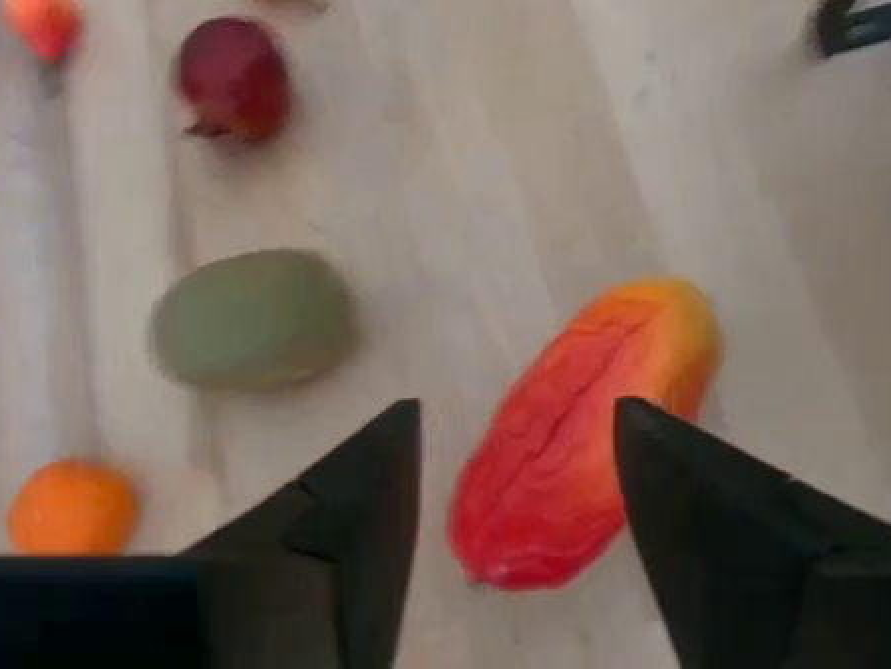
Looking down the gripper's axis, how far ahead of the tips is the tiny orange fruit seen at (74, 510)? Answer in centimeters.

About 8.8 centimetres.

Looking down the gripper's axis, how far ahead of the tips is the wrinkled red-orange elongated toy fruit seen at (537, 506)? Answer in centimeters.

About 5.3 centimetres.

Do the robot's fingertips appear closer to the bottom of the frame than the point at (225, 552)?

No.

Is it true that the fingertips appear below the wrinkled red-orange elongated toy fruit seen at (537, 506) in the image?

No.

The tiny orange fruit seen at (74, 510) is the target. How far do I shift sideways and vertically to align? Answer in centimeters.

Left 14.4 centimetres / down 8.7 centimetres.

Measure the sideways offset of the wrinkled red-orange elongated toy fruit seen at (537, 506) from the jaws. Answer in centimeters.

Right 1.3 centimetres.

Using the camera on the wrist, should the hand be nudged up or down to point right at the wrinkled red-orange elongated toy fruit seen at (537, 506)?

Down.

